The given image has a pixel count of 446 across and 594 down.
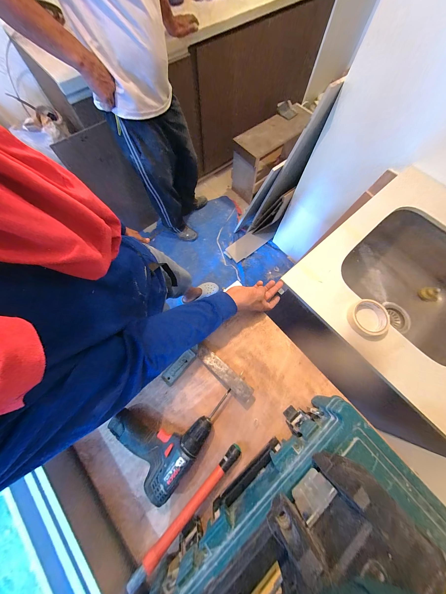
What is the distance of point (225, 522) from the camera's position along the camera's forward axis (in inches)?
12.92

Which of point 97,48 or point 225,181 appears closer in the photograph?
point 97,48

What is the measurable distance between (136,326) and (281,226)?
54.48 inches

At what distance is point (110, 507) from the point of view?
393mm

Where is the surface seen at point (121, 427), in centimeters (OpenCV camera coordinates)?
(-20.6, 26.6, 39.7)

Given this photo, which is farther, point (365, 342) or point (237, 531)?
point (365, 342)

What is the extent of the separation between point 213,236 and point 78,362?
4.724ft

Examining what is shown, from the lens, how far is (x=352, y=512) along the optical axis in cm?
23.6

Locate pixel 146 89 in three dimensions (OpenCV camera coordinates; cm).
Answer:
(-28.3, -76.6, 72.0)

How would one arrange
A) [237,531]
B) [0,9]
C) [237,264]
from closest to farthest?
[237,531]
[0,9]
[237,264]

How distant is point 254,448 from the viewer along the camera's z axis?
0.424m

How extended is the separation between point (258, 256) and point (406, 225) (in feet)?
3.038

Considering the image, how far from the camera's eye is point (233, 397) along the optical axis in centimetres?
46.5

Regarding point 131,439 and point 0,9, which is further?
point 0,9

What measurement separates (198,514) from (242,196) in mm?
1870

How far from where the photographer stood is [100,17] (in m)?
0.566

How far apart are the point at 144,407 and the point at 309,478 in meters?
0.349

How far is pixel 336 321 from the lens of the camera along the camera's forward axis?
0.564m

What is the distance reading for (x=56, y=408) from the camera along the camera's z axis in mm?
221

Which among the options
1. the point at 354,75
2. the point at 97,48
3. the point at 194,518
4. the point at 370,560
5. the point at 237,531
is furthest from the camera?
the point at 354,75

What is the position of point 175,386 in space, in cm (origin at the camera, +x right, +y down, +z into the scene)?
(-11.4, 21.4, 46.7)

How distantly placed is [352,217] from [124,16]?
2.985 ft

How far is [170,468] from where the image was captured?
373 mm
